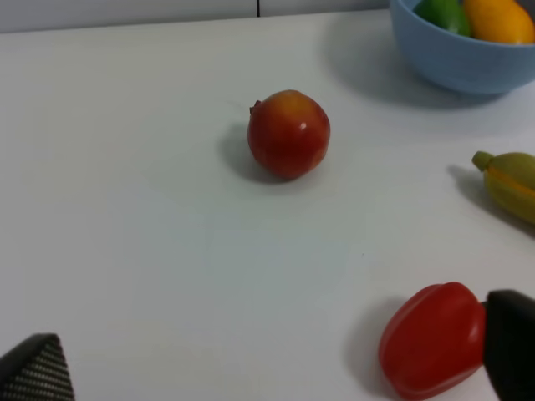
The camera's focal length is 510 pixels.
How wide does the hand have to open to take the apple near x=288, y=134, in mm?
roughly 73 mm
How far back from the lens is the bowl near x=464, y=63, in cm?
I'd say 45.8 cm.
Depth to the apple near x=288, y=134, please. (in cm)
Around 42.5 cm.
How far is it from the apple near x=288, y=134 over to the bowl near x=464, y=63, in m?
Roughly 0.175 m.
